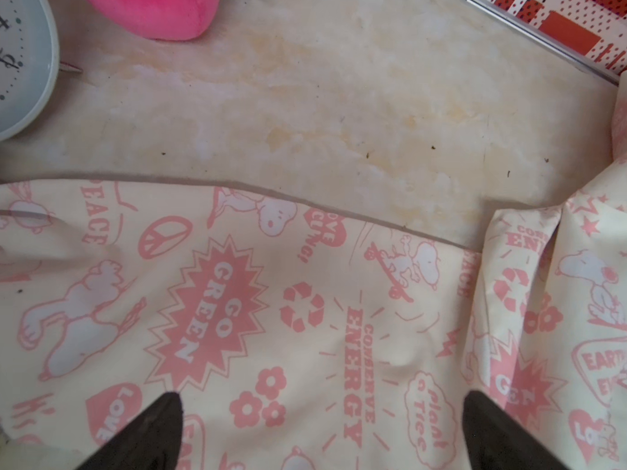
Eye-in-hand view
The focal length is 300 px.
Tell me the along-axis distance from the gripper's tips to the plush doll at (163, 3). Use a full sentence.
Along the gripper's pointing direction, the plush doll at (163, 3) lies ahead of the fingertips by 16.9 cm.
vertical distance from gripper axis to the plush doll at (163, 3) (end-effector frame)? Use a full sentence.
In tool coordinates, the vertical delta from the gripper's pointing axis to the plush doll at (163, 3) is 12.4 cm up.
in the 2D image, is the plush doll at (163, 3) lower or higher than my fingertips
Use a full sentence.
The plush doll at (163, 3) is higher in the 2D image.
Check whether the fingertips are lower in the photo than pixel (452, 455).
No.
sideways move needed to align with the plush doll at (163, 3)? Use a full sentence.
Laterally, the plush doll at (163, 3) lies away from the gripper tips by 9.8 cm left.
